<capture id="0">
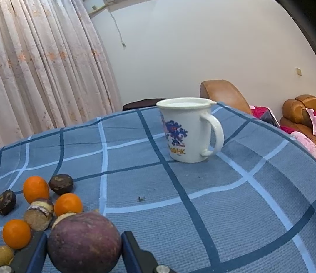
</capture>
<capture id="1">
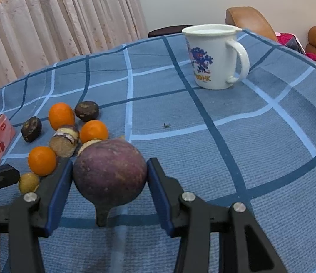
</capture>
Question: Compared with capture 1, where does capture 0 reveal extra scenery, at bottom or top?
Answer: Top

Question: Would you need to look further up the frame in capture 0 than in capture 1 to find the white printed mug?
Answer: No

